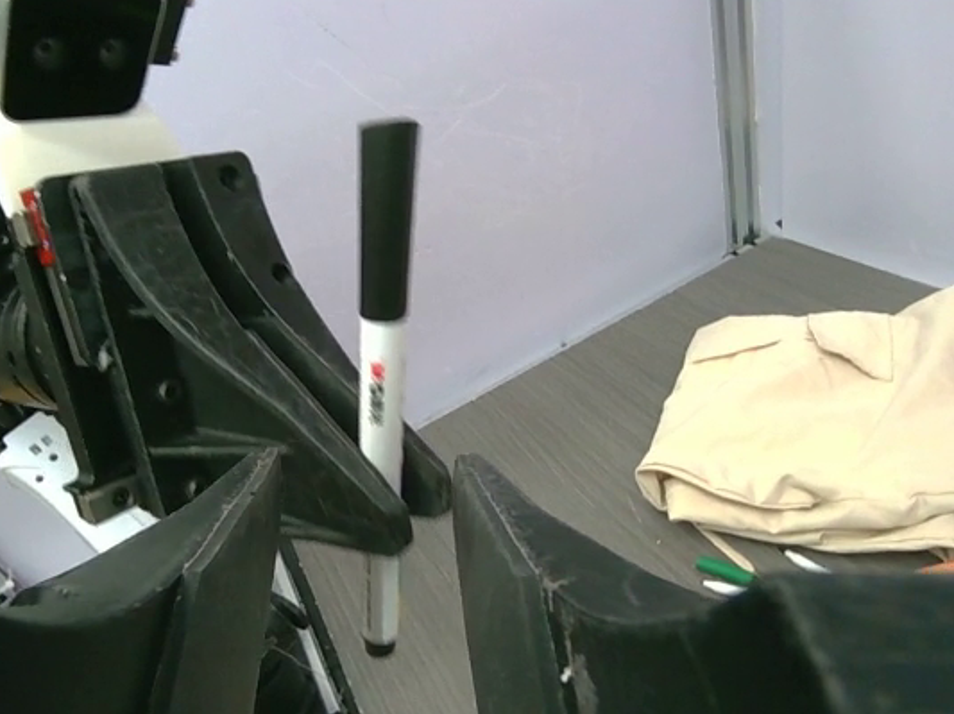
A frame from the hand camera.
The overall length of the black cap works out to 40 mm.
Looking through the camera, the black cap is about 136 mm away.
